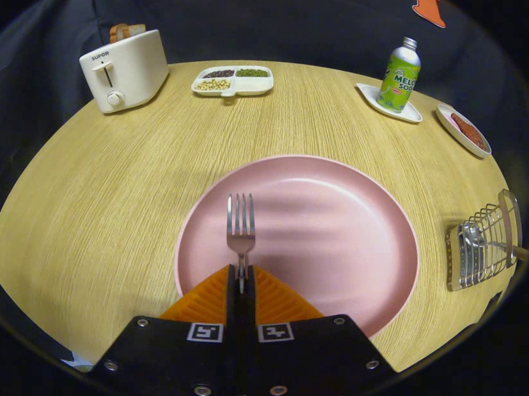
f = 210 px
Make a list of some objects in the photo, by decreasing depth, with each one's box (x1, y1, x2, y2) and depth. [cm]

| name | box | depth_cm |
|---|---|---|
| white divided tray | [191, 65, 274, 97] | 34.6 |
| white toaster | [79, 30, 169, 114] | 26.8 |
| pink plate | [175, 155, 419, 337] | 17.4 |

